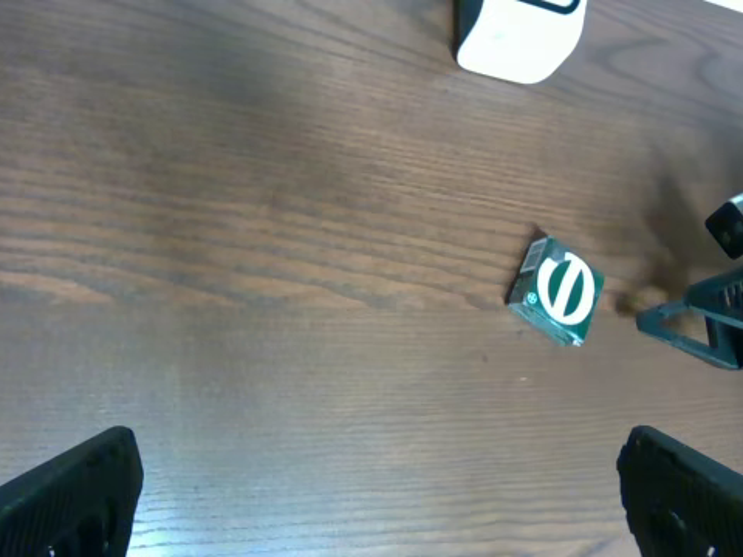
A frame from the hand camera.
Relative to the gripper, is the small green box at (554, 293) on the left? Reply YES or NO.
NO

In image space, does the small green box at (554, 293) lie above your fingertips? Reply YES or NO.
YES

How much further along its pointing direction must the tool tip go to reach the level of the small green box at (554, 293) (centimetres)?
approx. 26.1 cm

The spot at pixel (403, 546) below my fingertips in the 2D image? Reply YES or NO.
YES

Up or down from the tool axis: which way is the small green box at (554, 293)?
down

